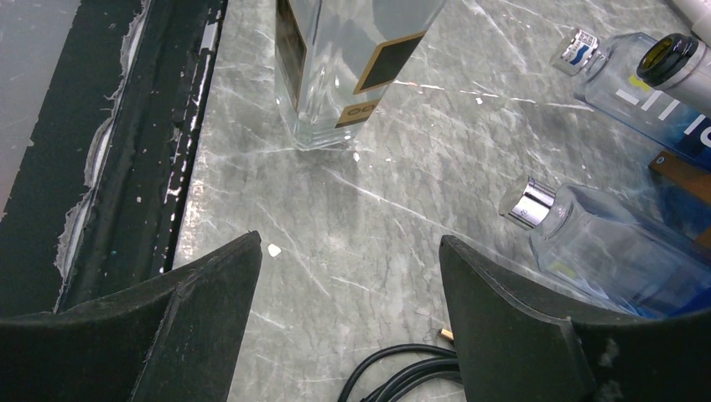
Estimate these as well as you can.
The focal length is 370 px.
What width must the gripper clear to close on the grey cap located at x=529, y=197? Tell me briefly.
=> The width across the grey cap located at x=529, y=197 works out to 3.0 centimetres.
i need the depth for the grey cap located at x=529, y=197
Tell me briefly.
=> The camera sees the grey cap located at x=529, y=197 at a depth of 23.9 centimetres.
